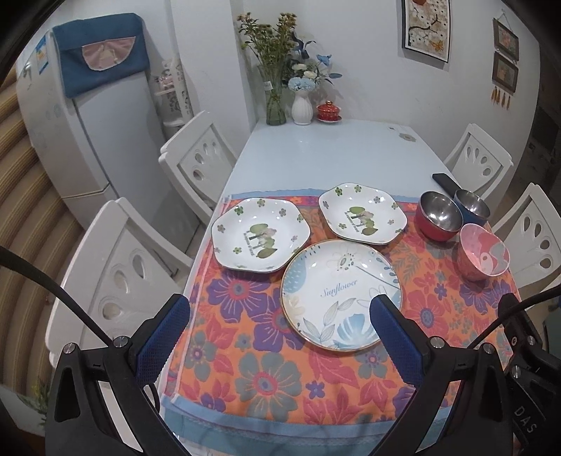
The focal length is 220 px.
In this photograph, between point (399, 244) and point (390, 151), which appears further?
point (390, 151)

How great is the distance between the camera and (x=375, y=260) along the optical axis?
358 mm

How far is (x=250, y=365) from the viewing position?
0.909 feet

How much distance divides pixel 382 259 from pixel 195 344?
0.349 m

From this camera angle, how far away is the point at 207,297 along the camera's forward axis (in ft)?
1.161

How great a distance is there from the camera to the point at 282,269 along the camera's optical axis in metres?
0.385

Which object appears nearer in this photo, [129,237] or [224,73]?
[129,237]

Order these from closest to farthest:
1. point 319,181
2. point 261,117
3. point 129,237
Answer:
point 129,237 < point 319,181 < point 261,117

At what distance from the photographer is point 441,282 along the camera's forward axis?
0.327 metres

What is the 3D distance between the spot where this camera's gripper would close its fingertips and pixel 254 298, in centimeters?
23.8

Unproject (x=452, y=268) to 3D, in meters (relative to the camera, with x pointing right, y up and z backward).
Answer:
(0.368, -0.071, -0.341)

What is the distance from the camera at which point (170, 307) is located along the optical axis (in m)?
0.090

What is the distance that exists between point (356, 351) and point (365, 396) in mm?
75

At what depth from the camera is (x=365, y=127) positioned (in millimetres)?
827

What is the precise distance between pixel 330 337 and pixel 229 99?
866mm

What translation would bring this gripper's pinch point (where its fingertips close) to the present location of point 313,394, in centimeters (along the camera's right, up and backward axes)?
(5.0, -19.1, -10.9)

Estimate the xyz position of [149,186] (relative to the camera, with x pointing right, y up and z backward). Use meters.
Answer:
(-0.677, 0.253, -0.967)

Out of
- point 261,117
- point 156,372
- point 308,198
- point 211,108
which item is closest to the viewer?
point 156,372

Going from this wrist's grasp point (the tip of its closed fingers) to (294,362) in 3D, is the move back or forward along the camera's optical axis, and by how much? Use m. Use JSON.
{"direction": "forward", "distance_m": 0.146}

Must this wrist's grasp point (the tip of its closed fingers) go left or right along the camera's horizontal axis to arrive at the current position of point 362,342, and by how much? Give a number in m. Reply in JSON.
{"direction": "right", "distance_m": 0.123}

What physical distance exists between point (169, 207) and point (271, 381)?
3.869ft

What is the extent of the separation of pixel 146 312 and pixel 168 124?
84.4 cm

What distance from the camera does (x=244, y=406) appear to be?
23.2 cm

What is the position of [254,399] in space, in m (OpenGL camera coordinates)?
(-0.034, -0.235, -0.239)

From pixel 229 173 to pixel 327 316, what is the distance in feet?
2.047

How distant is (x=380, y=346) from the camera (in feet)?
0.903

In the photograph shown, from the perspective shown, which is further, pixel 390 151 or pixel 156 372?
pixel 390 151
